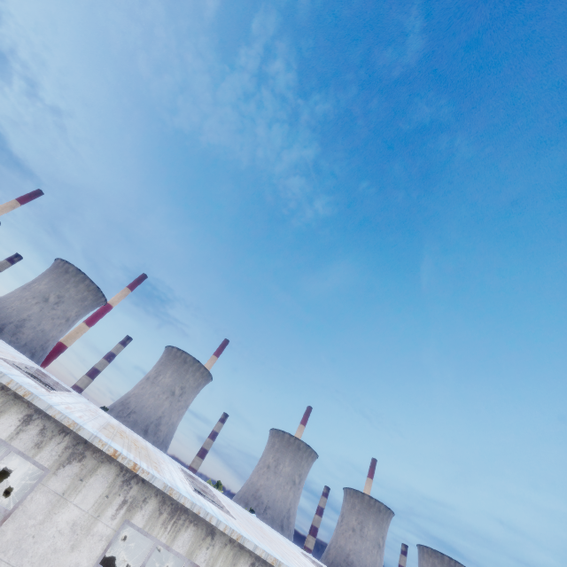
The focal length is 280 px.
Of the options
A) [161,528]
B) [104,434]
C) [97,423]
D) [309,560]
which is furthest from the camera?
[309,560]

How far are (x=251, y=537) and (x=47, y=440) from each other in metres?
6.98

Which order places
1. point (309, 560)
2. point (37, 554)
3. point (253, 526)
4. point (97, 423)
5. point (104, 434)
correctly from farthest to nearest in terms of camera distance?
1. point (309, 560)
2. point (253, 526)
3. point (97, 423)
4. point (104, 434)
5. point (37, 554)

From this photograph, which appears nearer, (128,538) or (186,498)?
(186,498)

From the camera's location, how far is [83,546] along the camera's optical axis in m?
7.30

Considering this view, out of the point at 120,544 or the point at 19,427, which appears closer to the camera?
the point at 19,427

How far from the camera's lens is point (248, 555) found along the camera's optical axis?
8930 millimetres

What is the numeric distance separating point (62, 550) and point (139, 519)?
5.67ft

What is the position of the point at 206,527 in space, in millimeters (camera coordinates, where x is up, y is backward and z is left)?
(-7486, -8695, 2350)

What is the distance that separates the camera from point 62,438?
7.93 m

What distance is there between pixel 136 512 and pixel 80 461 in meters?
2.17

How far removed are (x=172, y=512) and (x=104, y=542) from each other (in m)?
1.72

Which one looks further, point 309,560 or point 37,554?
point 309,560

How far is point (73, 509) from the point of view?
7477mm

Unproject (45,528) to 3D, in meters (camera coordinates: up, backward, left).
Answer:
(-6.14, -7.11, 5.97)

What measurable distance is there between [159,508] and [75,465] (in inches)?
105

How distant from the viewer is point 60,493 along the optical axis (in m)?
7.48

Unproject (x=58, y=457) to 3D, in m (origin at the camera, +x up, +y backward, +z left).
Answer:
(-4.74, -7.73, 6.15)

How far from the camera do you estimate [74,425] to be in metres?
7.86

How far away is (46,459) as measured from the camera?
7605 mm

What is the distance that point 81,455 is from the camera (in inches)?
314

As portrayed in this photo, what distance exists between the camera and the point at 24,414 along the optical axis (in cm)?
775

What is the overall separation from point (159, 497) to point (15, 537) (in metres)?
3.22
